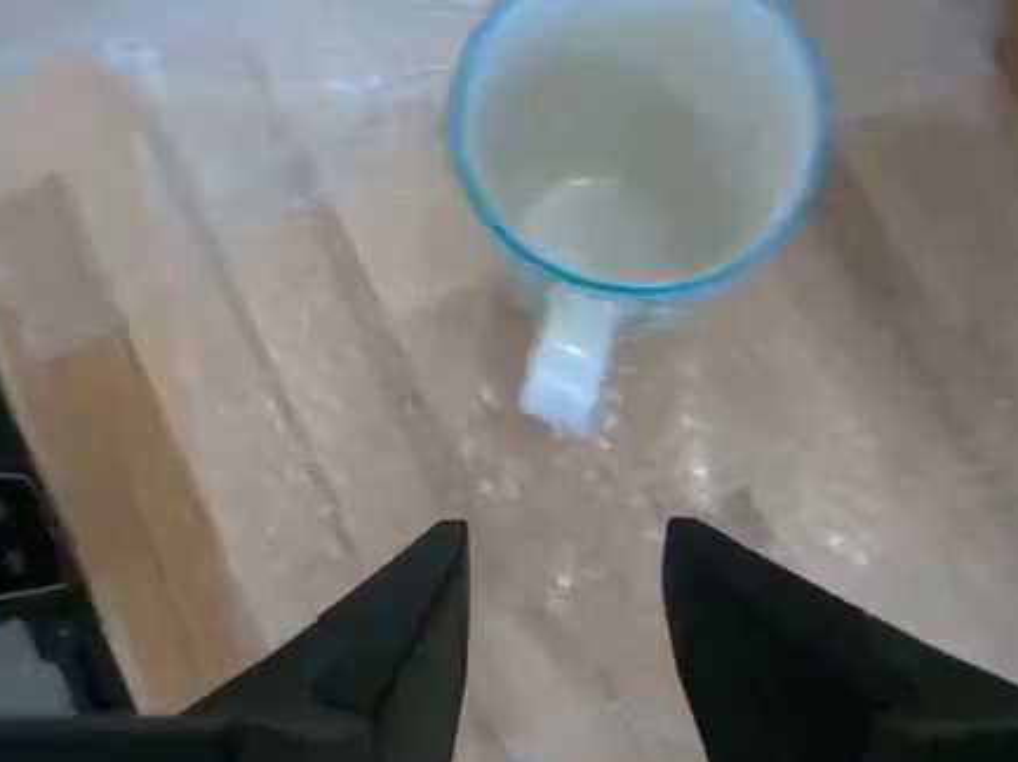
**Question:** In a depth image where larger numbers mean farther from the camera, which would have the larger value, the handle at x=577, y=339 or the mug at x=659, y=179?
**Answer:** the mug

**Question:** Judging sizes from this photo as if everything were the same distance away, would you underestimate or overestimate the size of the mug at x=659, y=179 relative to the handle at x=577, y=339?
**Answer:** underestimate

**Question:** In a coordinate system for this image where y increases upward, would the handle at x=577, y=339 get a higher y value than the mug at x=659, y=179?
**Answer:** no

